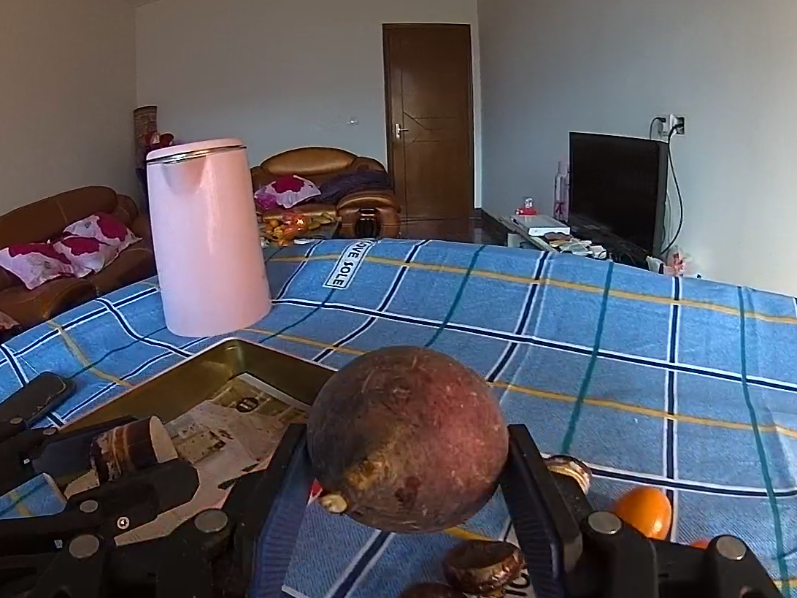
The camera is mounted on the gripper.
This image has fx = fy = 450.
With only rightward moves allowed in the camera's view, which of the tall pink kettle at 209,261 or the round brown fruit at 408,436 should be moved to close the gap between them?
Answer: The tall pink kettle
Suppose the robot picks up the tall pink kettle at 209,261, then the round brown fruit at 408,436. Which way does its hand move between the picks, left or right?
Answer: Right
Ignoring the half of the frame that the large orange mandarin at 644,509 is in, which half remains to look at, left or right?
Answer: Left
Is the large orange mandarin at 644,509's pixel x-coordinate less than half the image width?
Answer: No
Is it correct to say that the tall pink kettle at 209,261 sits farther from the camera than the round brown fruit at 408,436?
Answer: Yes
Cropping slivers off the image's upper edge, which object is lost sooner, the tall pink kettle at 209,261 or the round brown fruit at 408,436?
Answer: The tall pink kettle
